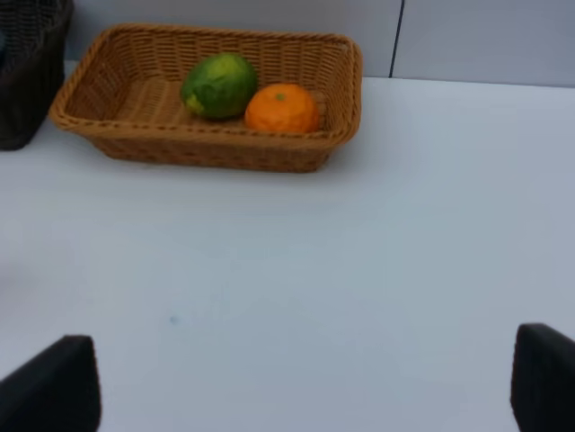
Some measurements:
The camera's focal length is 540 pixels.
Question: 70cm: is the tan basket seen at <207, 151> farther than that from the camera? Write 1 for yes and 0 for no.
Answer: 0

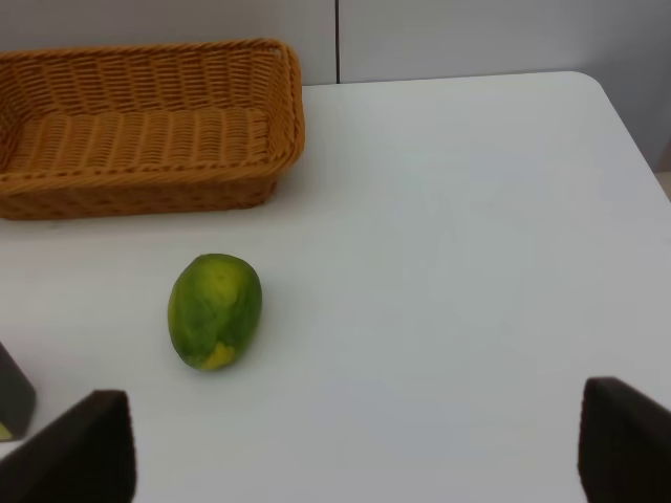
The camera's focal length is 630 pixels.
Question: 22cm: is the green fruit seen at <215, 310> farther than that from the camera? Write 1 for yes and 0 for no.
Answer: 1

